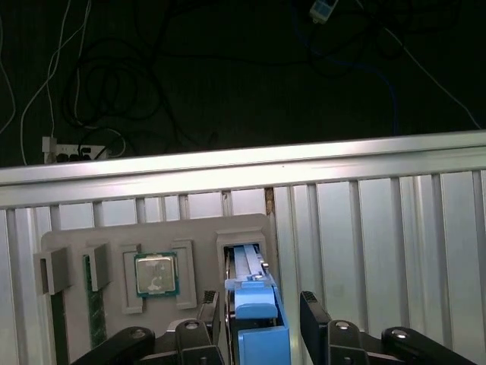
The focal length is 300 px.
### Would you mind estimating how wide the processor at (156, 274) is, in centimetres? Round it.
4 centimetres

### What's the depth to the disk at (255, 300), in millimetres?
129 millimetres

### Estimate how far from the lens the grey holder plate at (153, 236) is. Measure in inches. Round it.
11 inches

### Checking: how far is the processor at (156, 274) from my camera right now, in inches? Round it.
10 inches

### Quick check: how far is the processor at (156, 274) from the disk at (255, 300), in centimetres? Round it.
15 centimetres

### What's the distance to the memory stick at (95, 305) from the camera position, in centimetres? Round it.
25 centimetres

